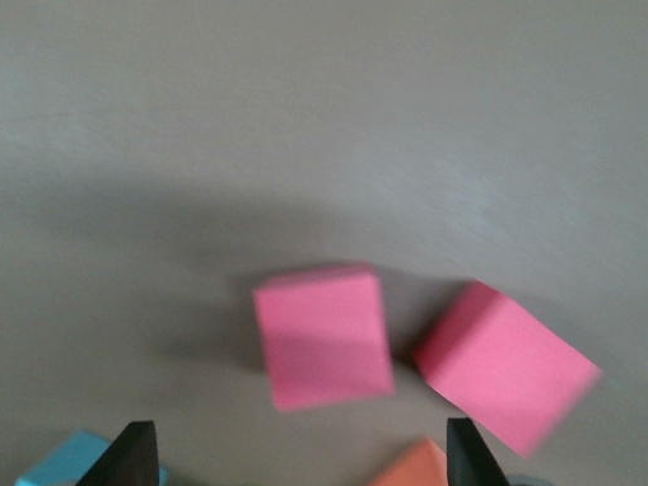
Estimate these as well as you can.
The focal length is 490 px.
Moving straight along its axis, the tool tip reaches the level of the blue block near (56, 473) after 9.5 centimetres.
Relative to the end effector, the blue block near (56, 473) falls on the left.
